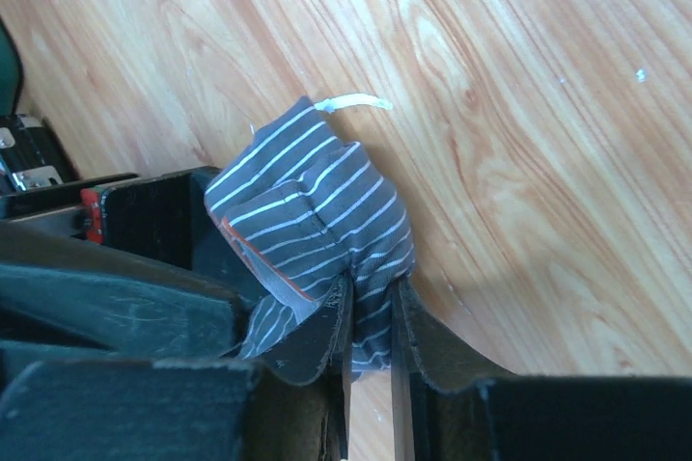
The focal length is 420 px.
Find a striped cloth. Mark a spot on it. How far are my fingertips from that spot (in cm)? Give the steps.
Where the fingertips would meet: at (375, 282), depth ≈ 14.9 cm
Striped cloth: at (307, 209), depth ≈ 13.5 cm
Forward = object depth - fingertip depth = 13.5 - 14.9 = -1.4 cm
Right of the fingertips ≈ -2.2 cm
Down from the fingertips ≈ -2.5 cm
Straight-line distance = √(forward² + right² + down²) = √((-1.4)² + (-2.2)² + (-2.5)²) = 3.6 cm
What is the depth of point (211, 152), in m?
0.20
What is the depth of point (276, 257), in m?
0.14
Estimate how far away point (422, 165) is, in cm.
13.6
